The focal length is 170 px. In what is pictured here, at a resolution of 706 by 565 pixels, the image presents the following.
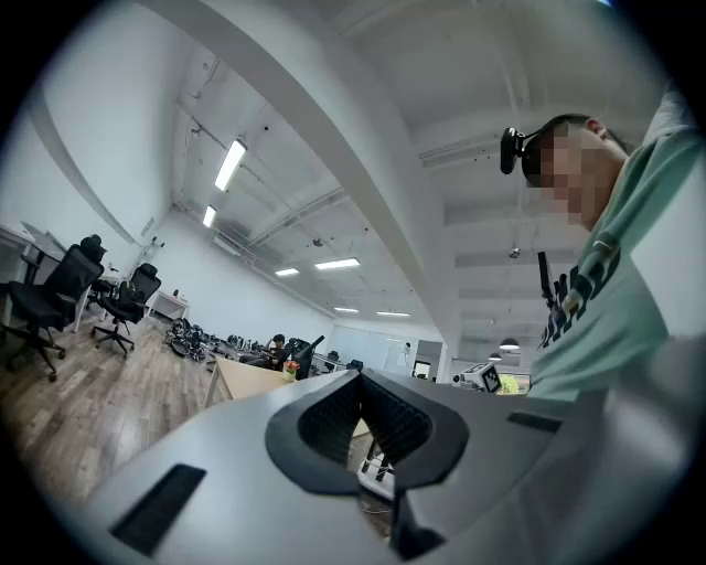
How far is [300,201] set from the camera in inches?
117.98

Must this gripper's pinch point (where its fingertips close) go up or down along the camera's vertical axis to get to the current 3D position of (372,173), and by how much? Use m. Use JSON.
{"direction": "up", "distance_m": 0.753}

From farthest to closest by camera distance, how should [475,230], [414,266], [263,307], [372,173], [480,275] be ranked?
1. [263,307]
2. [480,275]
3. [475,230]
4. [414,266]
5. [372,173]

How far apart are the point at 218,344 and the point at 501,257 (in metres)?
7.813

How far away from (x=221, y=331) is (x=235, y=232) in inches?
130.78

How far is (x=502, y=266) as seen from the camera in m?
2.943

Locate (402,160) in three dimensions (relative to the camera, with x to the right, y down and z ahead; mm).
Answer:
(410, -1134, 1287)

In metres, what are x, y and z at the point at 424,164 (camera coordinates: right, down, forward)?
(0.840, -1.503, 1.743)

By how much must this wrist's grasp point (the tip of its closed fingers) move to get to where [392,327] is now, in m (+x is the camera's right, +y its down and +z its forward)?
(1.421, 1.681, 6.481)

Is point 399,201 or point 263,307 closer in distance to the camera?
point 399,201

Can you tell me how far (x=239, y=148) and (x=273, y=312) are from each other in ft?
18.639

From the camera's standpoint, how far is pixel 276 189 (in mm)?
2807

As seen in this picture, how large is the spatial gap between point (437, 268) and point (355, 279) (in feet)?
13.117

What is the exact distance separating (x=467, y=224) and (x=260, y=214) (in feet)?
14.738

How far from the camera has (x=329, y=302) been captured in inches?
306.73

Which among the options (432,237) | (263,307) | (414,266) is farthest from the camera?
(263,307)

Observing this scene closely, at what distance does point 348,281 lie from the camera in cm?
642.7

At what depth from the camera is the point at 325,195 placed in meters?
2.615

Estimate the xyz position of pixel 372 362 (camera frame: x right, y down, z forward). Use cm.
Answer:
(59.5, 304.4, 614.5)

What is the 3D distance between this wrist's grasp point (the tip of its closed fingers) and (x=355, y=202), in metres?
1.211

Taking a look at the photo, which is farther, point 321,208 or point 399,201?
point 321,208

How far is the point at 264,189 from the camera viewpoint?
2.875 m

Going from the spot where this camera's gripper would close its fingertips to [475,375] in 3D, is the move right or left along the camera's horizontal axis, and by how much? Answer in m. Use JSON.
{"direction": "right", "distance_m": 0.245}

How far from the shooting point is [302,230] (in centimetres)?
405.4

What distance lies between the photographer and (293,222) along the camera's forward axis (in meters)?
3.633

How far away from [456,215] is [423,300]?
1546 mm

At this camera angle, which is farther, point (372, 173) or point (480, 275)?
point (480, 275)
